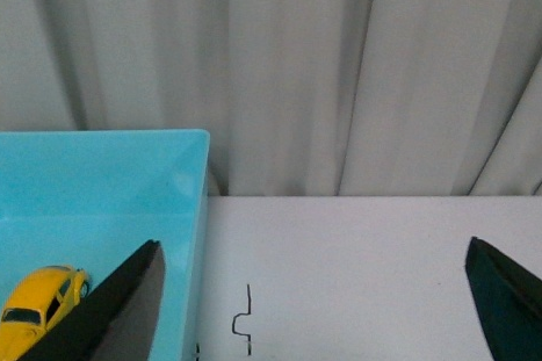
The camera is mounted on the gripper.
Prompt: For the hand to aim right at the yellow beetle toy located at (29, 319), up or down according to its camera?
Response: Down.

Prompt: left or right to line up w/ the yellow beetle toy located at (29, 319)?
Response: Left.

Prompt: How far away does the yellow beetle toy located at (29, 319) sit from the point where this was shot?
Response: About 33.7 cm.

